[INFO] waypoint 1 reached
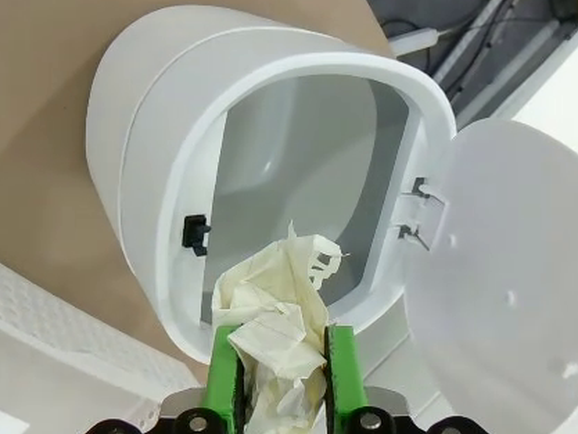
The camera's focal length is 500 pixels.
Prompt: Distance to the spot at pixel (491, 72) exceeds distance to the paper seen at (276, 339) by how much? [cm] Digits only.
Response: 160.6

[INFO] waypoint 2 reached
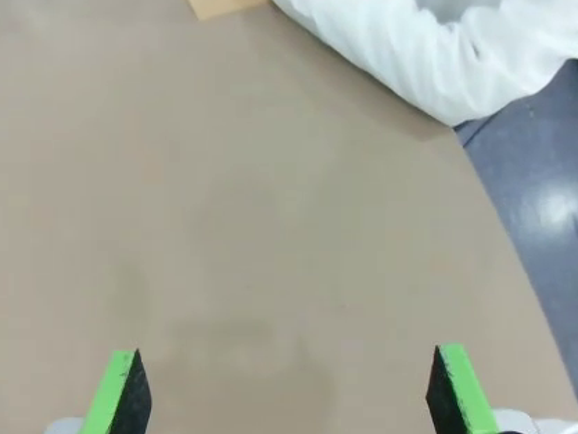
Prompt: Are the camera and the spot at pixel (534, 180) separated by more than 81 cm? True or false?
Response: True.

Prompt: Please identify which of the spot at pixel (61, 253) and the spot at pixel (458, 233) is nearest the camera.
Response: spot at pixel (61, 253)

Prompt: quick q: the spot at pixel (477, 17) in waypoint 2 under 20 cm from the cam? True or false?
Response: False.

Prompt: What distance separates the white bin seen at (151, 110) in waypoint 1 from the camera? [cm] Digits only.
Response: 16.6

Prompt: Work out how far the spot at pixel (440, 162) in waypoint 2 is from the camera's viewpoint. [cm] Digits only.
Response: 52.0

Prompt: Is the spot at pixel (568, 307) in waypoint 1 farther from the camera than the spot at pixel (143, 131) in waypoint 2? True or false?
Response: False.

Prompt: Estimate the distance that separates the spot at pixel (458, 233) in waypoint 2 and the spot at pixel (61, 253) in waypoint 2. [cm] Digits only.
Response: 38.8

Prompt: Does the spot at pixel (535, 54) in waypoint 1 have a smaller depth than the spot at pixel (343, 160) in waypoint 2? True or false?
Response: False.

